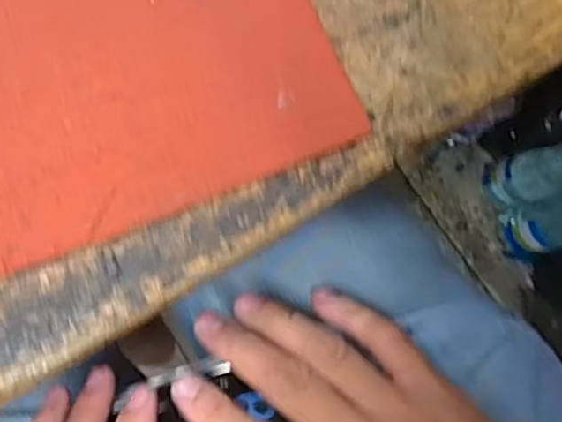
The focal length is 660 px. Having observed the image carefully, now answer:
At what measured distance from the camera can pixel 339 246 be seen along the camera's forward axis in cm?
36.9

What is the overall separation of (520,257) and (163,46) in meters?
0.715

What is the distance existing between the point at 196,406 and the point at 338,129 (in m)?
0.131

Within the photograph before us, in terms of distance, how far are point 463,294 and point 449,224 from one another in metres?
0.514

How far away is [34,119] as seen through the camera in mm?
253

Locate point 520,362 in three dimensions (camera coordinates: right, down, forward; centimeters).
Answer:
(12.2, 7.9, 37.6)

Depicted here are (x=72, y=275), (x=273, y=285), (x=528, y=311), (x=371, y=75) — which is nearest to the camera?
(x=72, y=275)

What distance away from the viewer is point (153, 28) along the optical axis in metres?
0.269

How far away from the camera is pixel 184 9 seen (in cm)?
27.3

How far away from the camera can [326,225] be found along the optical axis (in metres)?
0.372

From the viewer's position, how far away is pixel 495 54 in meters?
0.295

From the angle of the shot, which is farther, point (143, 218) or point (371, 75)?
point (371, 75)

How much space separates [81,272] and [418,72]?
6.38 inches

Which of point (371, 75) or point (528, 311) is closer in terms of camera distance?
point (371, 75)

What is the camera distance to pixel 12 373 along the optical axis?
0.790ft

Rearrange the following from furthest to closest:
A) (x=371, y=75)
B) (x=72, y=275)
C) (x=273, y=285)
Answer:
(x=273, y=285)
(x=371, y=75)
(x=72, y=275)

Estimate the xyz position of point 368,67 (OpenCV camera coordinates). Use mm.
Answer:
(35, -61, 286)

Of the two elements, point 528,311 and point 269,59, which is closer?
point 269,59

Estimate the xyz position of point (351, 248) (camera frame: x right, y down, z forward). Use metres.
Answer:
(0.036, 0.020, 0.370)

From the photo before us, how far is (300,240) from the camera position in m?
0.370

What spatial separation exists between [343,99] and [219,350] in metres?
0.122

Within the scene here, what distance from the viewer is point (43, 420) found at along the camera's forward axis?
0.291 m

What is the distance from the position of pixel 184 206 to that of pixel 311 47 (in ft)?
0.280
